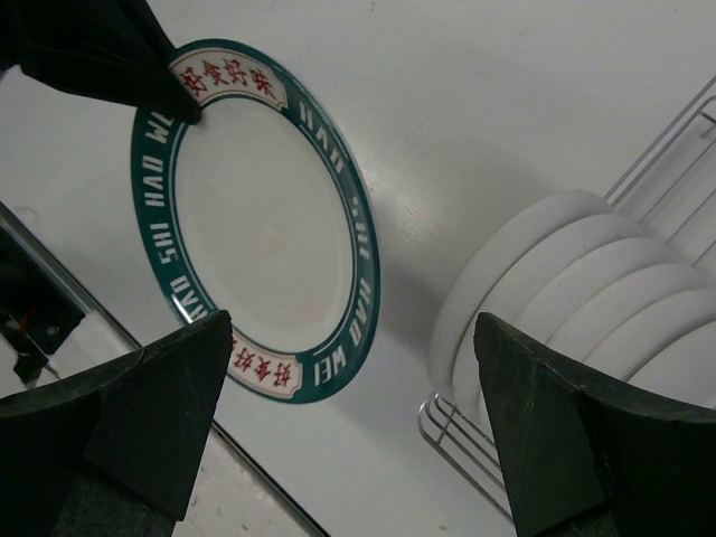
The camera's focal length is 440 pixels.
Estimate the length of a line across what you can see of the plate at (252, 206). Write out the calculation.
Physical size ≈ 18.6 cm
Edges: (192, 44), (321, 398)
Apparent size = √((321 − 192)² + (398 − 44)²) = 377 px
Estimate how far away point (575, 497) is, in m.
0.076
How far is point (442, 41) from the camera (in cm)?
48.3
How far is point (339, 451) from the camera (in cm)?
47.1
